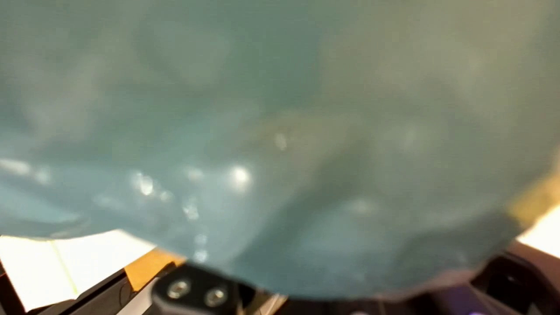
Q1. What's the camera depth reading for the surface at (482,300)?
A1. About 3.0in

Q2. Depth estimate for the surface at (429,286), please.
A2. About 3.2in

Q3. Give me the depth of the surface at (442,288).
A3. About 3.1in

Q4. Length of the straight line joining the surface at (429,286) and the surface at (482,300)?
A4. About 0.4in

